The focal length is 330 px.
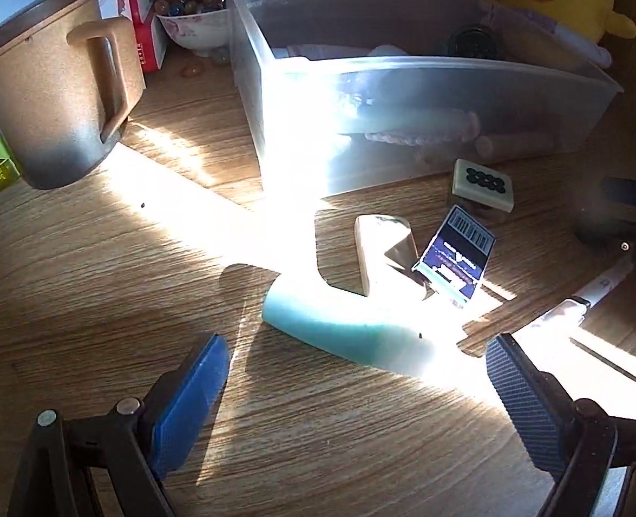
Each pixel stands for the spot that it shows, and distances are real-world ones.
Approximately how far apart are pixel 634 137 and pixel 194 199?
46.5cm

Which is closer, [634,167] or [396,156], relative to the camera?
[396,156]

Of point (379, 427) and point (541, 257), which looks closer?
point (379, 427)

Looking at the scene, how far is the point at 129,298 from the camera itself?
0.131m

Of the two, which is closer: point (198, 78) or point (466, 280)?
point (466, 280)

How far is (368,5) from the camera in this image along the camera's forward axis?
8.09 inches

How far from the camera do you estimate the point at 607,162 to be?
0.671 ft

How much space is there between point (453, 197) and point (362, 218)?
54 mm

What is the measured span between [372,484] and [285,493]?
1.19 inches

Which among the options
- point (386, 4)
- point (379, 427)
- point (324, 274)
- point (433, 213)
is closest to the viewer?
point (379, 427)

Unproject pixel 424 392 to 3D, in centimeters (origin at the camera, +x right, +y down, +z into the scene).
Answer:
(3.9, 5.1, 11.4)

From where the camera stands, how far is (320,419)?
109mm

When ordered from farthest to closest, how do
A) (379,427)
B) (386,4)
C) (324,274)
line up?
(386,4) > (324,274) > (379,427)

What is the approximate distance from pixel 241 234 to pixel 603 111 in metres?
0.266

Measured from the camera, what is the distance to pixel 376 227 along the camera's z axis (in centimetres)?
14.2

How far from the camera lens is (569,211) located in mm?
167

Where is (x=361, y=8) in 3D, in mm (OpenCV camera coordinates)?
(28, -197, 207)

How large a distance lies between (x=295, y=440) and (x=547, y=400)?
8.2cm

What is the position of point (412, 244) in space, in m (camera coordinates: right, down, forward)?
(0.040, -0.006, 0.138)

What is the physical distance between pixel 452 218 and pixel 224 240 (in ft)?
0.344

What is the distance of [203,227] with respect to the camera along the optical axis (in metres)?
0.152

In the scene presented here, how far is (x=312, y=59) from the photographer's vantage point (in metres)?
0.218

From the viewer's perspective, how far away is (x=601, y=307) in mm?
131
